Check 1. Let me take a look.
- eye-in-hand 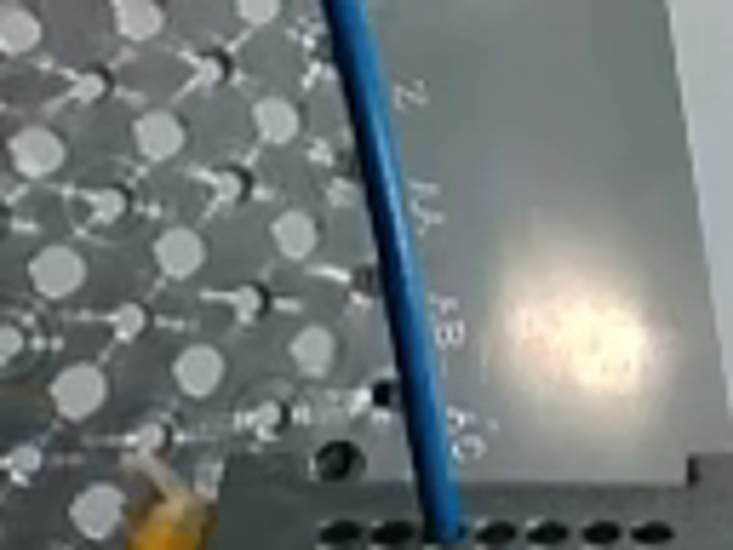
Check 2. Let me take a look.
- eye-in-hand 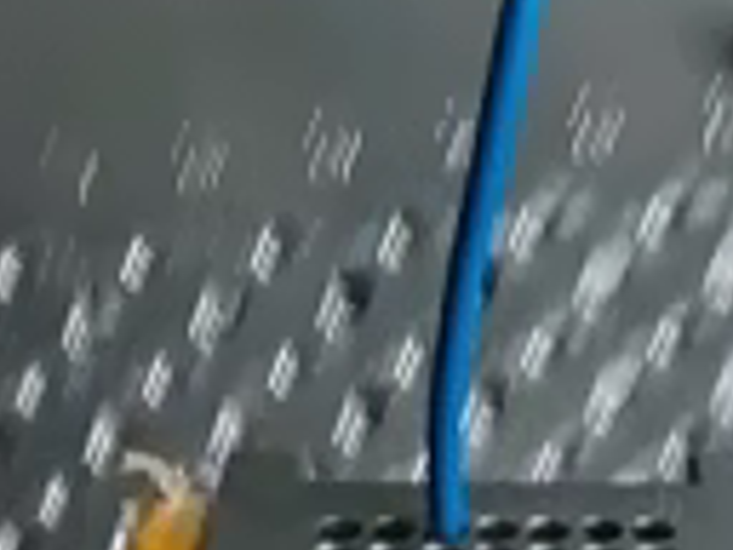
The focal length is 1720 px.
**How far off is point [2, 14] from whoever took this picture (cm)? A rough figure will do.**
Roughly 25 centimeters.

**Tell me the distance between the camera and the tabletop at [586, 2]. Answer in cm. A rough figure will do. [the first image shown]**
About 30 centimeters.

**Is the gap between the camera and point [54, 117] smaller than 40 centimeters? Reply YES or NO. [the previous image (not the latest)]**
YES

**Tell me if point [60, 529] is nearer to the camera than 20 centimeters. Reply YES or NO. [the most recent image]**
NO

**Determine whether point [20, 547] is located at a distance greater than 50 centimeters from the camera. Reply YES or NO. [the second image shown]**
NO

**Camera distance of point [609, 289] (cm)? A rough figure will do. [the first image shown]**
Around 30 centimeters.

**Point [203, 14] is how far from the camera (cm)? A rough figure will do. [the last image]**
Looks like 25 centimeters.

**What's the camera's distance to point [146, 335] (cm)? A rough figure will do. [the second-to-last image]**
Maybe 29 centimeters.

